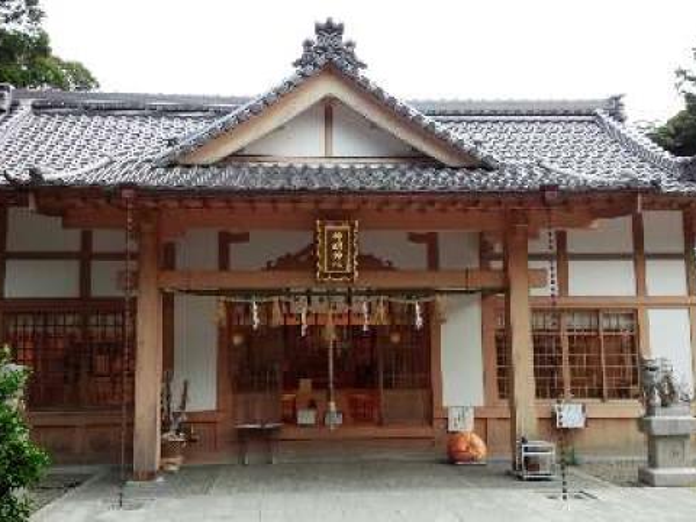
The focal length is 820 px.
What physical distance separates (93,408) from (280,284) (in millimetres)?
4728

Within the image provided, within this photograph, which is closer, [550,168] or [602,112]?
[550,168]

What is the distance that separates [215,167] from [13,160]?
4911 mm

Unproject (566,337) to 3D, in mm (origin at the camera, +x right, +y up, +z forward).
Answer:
(4149, -1447, 15608)

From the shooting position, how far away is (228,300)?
44.5 feet

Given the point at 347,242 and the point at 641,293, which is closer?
the point at 347,242

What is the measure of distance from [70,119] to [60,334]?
641 cm

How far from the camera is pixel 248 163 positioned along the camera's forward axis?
14.0 m

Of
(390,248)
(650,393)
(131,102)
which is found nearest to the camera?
(650,393)

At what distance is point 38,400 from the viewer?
14695 millimetres

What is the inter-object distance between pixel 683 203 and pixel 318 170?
653cm

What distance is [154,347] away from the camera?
12.2 m

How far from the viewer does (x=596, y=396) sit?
15.6 m

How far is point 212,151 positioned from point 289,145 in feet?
4.64

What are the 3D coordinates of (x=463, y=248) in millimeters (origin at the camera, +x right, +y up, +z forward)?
(2210, 237, 15727)

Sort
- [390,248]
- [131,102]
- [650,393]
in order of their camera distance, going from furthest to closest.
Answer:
1. [131,102]
2. [390,248]
3. [650,393]

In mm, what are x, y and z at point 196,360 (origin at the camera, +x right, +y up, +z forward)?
(-2767, -1813, 14942)

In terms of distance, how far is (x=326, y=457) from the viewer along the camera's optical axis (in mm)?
15091

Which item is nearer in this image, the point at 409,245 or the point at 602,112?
the point at 409,245

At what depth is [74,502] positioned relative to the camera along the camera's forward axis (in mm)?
11099

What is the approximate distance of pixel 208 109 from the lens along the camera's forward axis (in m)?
19.9

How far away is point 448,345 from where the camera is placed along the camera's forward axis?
15530 millimetres

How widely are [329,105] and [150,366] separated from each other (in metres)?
5.49
